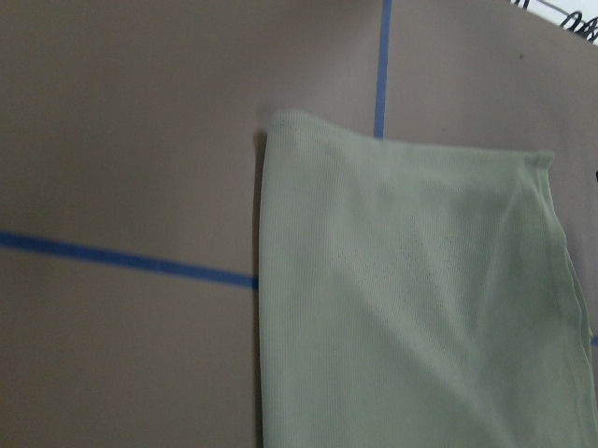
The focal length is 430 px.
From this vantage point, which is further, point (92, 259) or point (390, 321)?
point (390, 321)

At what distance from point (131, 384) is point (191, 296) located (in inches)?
2.58

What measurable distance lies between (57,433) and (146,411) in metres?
0.050

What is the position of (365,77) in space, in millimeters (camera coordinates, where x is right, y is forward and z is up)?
(62, 408, 141)

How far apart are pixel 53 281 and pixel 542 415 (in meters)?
0.412

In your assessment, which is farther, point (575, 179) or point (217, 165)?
point (575, 179)

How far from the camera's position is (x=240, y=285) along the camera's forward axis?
0.316m

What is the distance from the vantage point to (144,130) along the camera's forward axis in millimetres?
315

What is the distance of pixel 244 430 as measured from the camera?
292 mm

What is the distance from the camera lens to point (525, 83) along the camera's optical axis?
0.500 m

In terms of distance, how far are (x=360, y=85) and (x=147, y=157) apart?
0.206 m

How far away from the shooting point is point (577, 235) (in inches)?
18.63

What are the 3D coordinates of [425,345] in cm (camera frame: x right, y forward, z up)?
(10.3, 35.7, -9.8)

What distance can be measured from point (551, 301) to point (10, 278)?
1.475 feet

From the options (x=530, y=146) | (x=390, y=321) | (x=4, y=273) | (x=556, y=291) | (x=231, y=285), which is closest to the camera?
(x=4, y=273)

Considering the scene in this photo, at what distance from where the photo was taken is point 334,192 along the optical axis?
1.176 feet

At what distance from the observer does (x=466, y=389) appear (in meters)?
0.363

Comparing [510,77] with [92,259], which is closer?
[92,259]

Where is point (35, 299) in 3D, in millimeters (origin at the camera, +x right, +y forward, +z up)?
(-161, 264, -44)

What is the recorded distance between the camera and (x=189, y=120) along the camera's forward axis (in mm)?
330

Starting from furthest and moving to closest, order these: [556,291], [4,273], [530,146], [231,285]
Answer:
1. [530,146]
2. [556,291]
3. [231,285]
4. [4,273]

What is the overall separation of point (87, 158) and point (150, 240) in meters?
0.070

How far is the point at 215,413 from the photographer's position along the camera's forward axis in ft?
0.941
